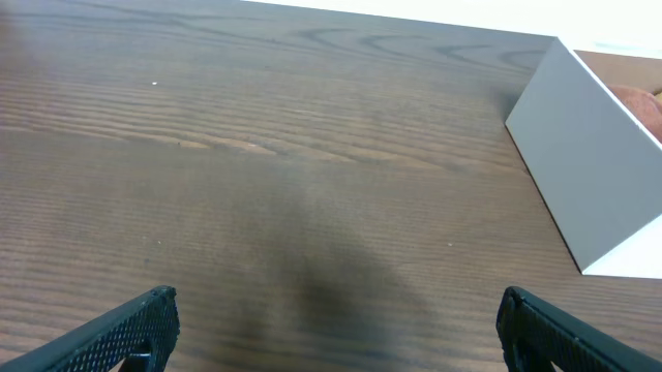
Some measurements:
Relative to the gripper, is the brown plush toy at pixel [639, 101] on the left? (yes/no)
No.
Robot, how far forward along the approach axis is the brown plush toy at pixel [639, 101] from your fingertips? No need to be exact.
18cm along the approach axis.
